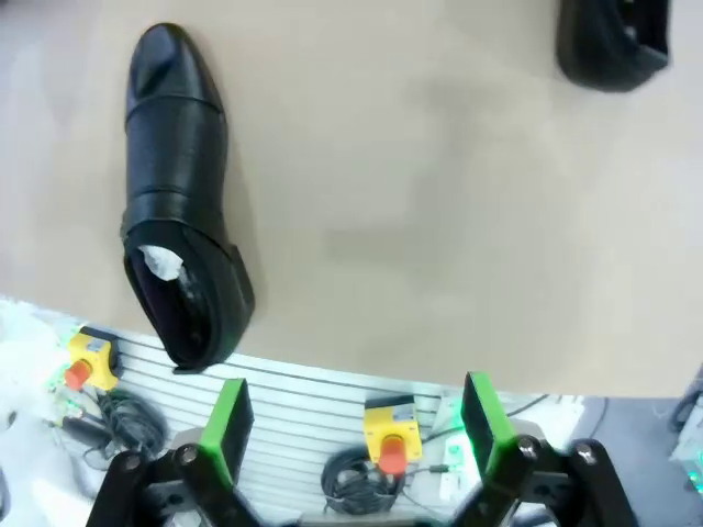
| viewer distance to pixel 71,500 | 703 millimetres |
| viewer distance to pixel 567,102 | 268 millimetres |
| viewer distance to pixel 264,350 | 377 millimetres |
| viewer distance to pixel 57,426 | 638 millimetres |
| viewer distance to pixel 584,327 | 342 millimetres |
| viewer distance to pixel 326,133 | 296 millimetres |
